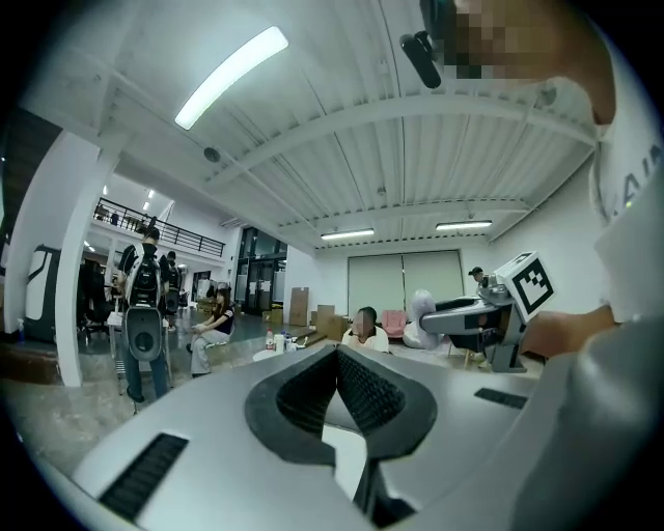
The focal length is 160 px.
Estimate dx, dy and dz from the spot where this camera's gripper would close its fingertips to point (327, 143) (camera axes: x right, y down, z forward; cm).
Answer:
(-9.2, -147.2, 141.7)

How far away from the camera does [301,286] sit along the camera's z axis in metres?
5.192

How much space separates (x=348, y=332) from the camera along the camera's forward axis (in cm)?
141.3

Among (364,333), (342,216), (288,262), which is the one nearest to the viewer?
(364,333)

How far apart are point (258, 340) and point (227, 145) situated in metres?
3.230

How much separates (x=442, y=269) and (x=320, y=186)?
3.985 meters

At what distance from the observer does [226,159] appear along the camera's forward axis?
161.2cm

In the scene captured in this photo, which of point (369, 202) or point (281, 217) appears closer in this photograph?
point (369, 202)

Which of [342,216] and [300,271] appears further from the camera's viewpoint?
[300,271]

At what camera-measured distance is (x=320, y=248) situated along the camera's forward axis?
521.6 centimetres

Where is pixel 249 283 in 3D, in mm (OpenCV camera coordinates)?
(-3304, 652, 5636)

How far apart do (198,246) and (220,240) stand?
95.6cm

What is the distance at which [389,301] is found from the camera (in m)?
4.385

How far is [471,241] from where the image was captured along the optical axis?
3714mm

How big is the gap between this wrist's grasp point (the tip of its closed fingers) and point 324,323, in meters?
4.810

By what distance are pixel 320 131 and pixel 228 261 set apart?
6.159 meters

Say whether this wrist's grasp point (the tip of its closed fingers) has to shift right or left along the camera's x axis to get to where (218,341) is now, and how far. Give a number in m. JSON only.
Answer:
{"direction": "left", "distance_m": 1.612}

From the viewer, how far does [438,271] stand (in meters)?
4.047

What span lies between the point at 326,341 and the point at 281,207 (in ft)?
11.619

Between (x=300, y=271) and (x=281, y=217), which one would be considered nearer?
(x=281, y=217)

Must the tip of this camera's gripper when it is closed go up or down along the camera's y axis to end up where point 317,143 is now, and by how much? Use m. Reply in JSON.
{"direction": "up", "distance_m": 1.478}

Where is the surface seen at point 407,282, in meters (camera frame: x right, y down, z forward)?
(2.108, 0.458, 4.311)

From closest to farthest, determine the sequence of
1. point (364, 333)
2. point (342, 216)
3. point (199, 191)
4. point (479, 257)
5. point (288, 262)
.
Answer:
point (364, 333), point (199, 191), point (342, 216), point (479, 257), point (288, 262)

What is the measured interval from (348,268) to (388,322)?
2013mm

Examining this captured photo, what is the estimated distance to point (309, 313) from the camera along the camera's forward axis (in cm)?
496.0

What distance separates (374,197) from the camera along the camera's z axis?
8.250 feet

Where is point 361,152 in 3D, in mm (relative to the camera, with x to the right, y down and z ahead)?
(326, -1387, 1645)
